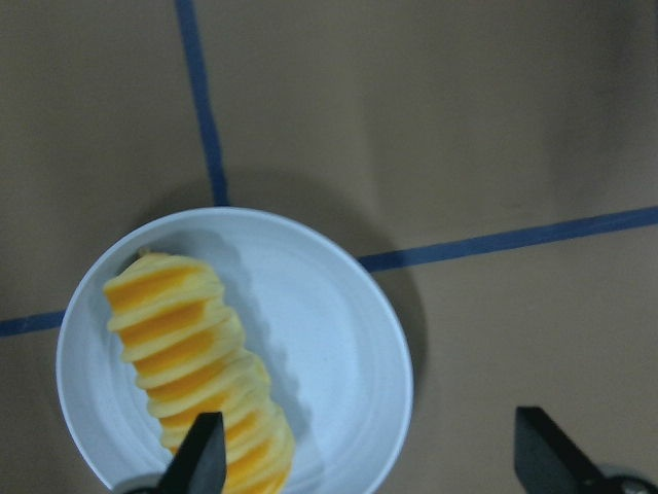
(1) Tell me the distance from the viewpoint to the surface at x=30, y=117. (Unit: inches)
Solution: It's roughly 10.7 in from the lens.
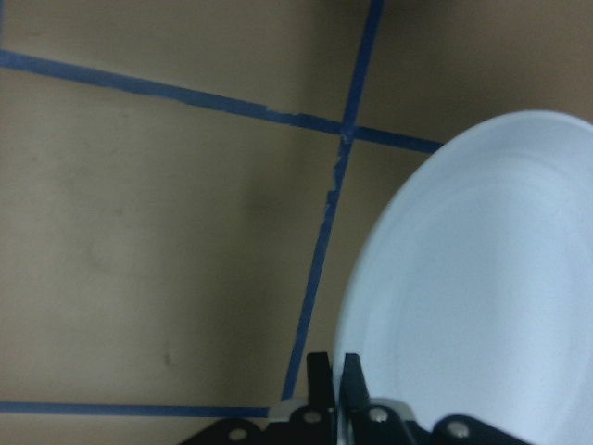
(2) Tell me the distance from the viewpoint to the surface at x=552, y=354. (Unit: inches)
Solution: It's roughly 8.8 in from the lens.
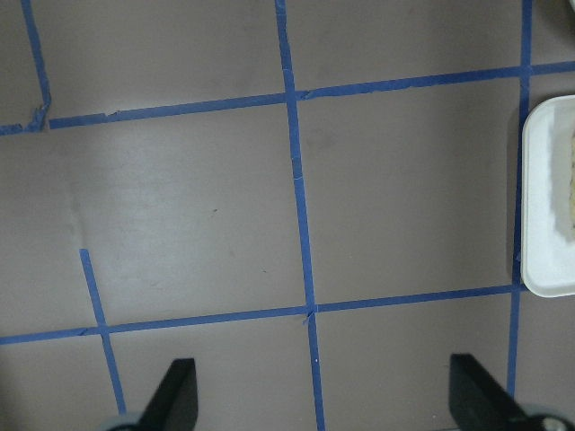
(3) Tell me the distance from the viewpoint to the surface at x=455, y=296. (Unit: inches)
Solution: It's roughly 19.1 in from the lens.
